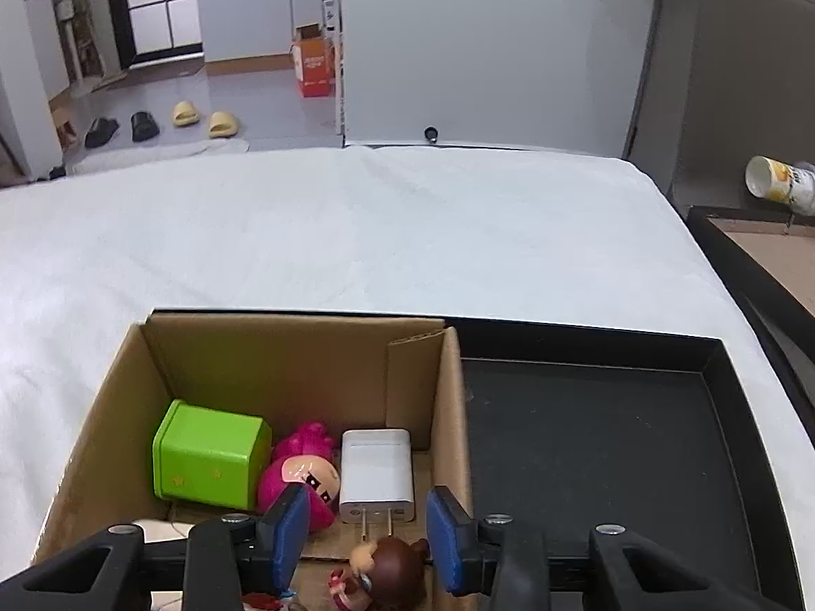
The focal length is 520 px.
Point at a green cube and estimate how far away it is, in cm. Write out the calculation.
Position in the image: (207, 456)
Edges: (200, 502), (219, 410)
Size in the image = sqrt((219 - 200)**2 + (502 - 410)**2) = 94 px
Actual size ~ 4.2 cm
Distance from the camera = focal length * actual size / size in the image = 520 * 4.2 / 94 = 23.2 cm
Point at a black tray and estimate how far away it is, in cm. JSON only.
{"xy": [595, 442], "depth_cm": 27.5}
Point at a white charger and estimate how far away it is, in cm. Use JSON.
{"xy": [377, 476], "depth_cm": 23.4}
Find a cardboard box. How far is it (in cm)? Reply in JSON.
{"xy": [450, 400], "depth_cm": 18.9}
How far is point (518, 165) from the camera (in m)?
0.501
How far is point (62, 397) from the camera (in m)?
0.305
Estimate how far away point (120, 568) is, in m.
0.073
